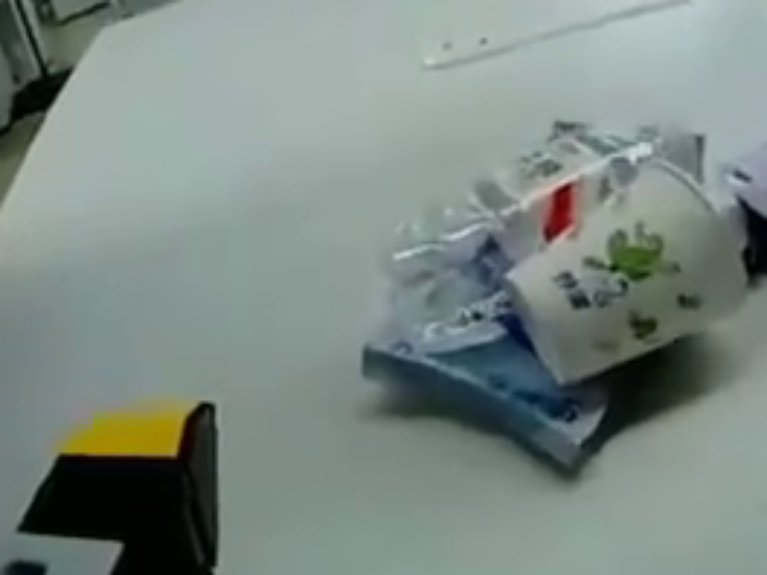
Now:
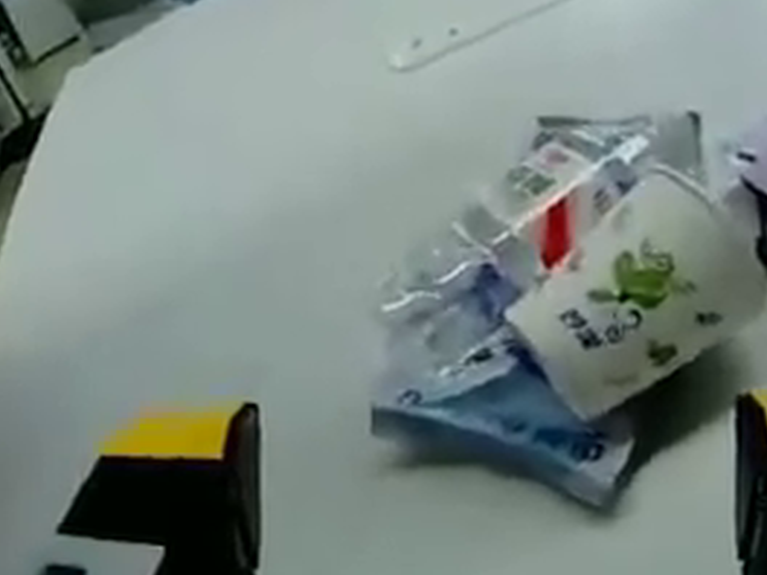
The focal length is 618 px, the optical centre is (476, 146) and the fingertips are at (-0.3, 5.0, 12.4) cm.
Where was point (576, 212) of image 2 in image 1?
[581, 195]
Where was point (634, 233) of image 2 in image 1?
[631, 216]
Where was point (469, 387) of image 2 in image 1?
[459, 346]
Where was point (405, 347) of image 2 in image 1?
[406, 301]
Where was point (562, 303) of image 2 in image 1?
[558, 267]
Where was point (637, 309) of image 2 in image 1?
[625, 279]
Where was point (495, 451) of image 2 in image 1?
[477, 402]
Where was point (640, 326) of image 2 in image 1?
[626, 295]
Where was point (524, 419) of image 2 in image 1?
[506, 380]
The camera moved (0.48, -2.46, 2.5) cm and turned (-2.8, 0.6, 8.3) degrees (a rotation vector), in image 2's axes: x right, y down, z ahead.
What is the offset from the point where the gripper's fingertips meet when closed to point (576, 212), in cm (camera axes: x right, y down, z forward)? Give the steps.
Same point in image 1: (581, 195)
Lens distortion: small
Without the rotation = (581, 195) rotated by (2.8, -0.6, -8.3) degrees = (578, 150)
Parallax in y = 150 - 212 = -62 px
Pixels from centre = 150 - 146 = 4 px
Depth = (focal length * move down - pixels from centre * move ahead) / parallax = (618 * (-2.46) - 4 * 2.5) / (-62) = (-1520.28 - 10) / (-62) = -1530.28 / (-62) = 24.7 cm
Right of the camera = (x - centre x) * depth / focal length = (576 - 476) * 24.7 / 618 = 4.0 cm
Down from the camera = (y - centre y) * depth / focal length = (212 - 146) * 24.7 / 618 = 2.6 cm
Offset = (right, down, depth) - fingertips = (4.0, 2.6, 24.7) - (-0.3, 5.0, 12.4) = (4.3, -2.4, 12.3) cm
Between the fingers? no
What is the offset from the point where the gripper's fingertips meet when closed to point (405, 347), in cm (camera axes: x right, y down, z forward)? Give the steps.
Same point in image 1: (406, 301)
Lens distortion: small
Without the rotation = (406, 301) rotated by (2.8, -0.6, -8.3) degrees = (421, 278)
Parallax in y = 278 - 347 = -69 px
Pixels from centre = 278 - 146 = 132 px
Depth = (focal length * move down - pixels from centre * move ahead) / parallax = (618 * (-2.46) - 132 * 2.5) / (-69) = (-1520.28 - 330) / (-69) = -1850.28 / (-69) = 26.8 cm
Right of the camera: about -3.2 cm
Down from the camera: about 9.1 cm
Offset = (right, down, depth) - fingertips = (-3.2, 9.1, 26.8) - (-0.3, 5.0, 12.4) = (-2.9, 4.1, 14.4) cm
Between the fingers? no
